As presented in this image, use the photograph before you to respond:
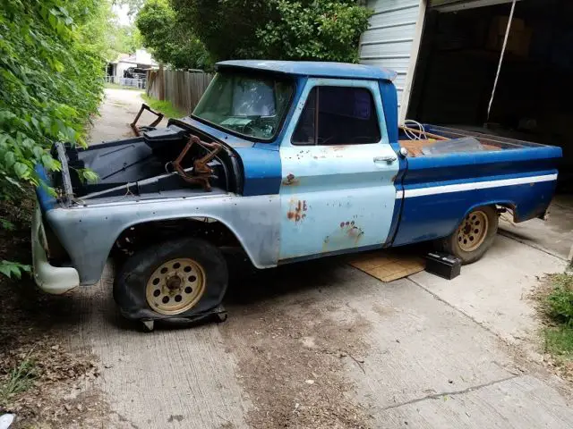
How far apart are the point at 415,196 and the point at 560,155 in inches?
90.0

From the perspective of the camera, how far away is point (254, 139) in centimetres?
369

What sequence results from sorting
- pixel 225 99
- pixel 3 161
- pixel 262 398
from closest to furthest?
pixel 3 161 < pixel 262 398 < pixel 225 99

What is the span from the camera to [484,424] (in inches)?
114

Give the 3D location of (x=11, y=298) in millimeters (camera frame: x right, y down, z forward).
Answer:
(-2084, 634, 3469)

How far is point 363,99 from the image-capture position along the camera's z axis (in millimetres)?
3988

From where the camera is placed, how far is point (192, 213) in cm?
325

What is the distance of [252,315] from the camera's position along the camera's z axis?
3.88 m

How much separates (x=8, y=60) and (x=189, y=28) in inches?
375

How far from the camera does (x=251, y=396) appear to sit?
2.93 m

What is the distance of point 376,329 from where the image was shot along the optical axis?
3855 mm

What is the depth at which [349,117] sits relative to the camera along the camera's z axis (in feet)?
12.9

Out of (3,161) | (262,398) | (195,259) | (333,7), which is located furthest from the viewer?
(333,7)

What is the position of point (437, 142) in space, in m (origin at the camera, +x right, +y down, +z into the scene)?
(1.72, -0.82, 5.22)

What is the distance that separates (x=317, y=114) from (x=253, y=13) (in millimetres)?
6299

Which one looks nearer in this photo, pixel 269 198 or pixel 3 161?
pixel 3 161

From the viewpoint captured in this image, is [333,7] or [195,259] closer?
[195,259]

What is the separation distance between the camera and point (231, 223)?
343cm

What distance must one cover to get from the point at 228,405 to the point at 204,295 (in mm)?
983

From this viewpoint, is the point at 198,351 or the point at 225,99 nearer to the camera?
the point at 198,351

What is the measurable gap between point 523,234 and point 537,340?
2.90 meters

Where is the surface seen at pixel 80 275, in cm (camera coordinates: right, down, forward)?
(-137, 41, 305)

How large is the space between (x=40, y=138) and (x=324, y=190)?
2.39 metres
